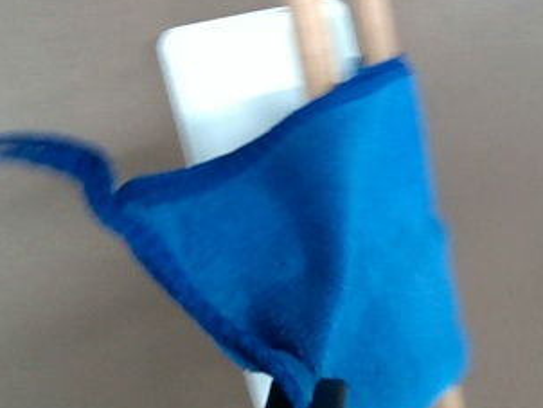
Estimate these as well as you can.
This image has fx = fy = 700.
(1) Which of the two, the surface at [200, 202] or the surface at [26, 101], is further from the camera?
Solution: The surface at [26, 101] is further.
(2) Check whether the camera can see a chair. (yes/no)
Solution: no
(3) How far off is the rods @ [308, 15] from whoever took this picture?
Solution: The camera is 25.4 cm from the rods @ [308, 15].
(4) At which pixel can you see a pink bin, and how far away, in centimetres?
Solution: I don't see the pink bin anywhere in the frame.
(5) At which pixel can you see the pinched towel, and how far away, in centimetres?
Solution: [326, 248], 20.5 cm
